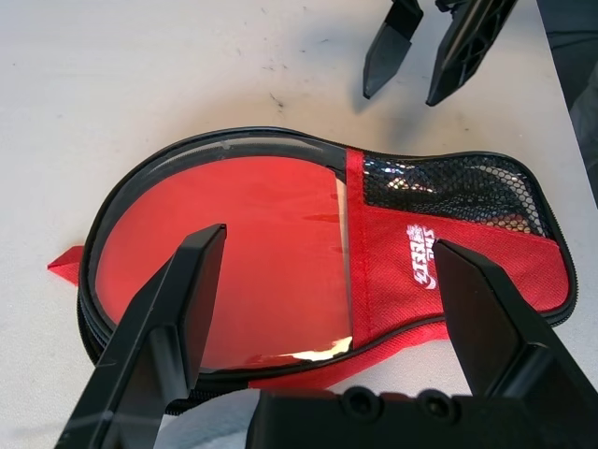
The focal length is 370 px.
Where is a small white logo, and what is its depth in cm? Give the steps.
Position in the image: (422, 238)
Edge pixels: (419, 226), (429, 289)
Apparent size = √((429 - 419)² + (289 - 226)²) = 64 px
Actual size ≈ 3.7 cm
Depth = focal length × actual size / apparent size = 370 × 3.7 / 64 = 21.4 cm
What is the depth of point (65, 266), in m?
0.235
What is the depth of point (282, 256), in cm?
22.2
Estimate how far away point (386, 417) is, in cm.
5.8
